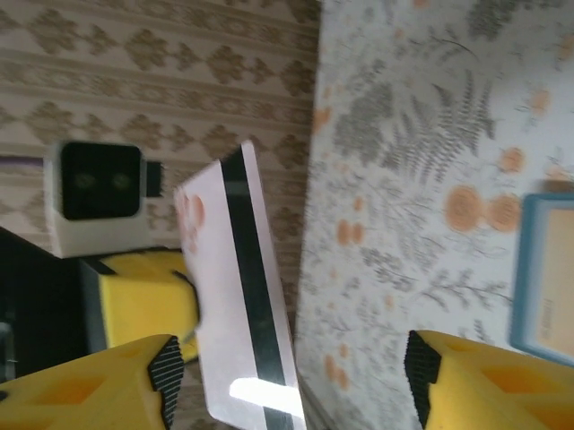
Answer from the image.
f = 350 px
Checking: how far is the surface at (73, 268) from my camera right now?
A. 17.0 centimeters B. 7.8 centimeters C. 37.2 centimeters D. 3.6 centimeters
A

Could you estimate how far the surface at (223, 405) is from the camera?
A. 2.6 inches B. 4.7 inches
B

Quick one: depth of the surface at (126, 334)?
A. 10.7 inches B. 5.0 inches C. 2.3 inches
B

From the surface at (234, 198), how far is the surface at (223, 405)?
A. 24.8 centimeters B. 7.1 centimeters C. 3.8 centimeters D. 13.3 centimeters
B

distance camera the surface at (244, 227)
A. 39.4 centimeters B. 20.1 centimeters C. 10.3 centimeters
C

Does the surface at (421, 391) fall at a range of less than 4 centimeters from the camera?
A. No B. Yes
A

